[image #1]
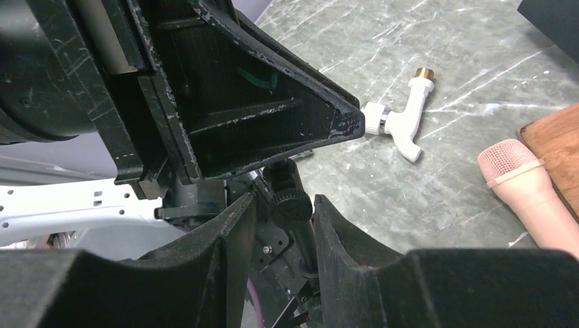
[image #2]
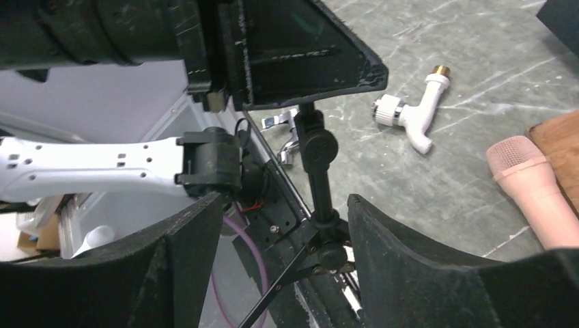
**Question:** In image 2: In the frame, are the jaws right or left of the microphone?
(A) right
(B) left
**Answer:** (B) left

